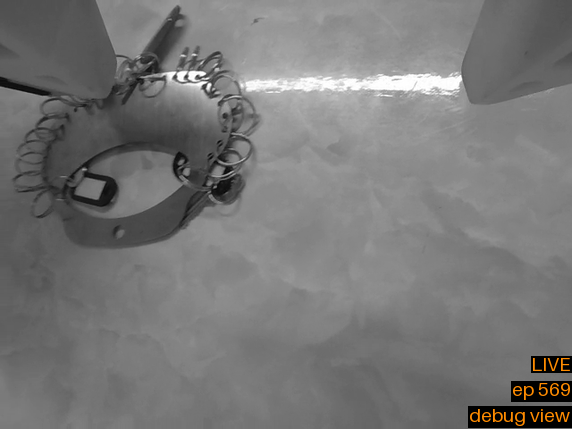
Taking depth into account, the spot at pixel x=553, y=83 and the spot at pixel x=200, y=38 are 22.6 centimeters apart.
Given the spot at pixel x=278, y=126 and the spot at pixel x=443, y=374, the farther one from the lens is the spot at pixel x=278, y=126.
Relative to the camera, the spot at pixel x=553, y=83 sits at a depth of 7.8 centimeters.
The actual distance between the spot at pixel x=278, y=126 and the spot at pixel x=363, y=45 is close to 6.6 centimeters.
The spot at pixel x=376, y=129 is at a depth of 18.5 centimeters.
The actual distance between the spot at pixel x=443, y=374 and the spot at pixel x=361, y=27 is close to 18.5 centimeters.
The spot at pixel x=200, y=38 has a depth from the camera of 24.4 centimeters.
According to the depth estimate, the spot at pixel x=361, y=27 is 20.0 centimeters from the camera.
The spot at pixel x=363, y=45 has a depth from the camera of 19.7 centimeters.
